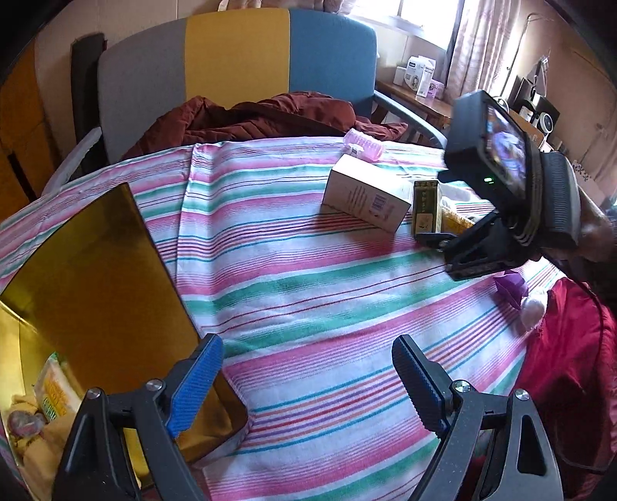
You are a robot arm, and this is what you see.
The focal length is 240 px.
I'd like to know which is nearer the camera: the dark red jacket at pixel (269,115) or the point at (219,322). Pretty sure it's the point at (219,322).
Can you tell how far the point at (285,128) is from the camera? About 44.0 centimetres from the camera.
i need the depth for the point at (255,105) Approximately 42.2 centimetres.
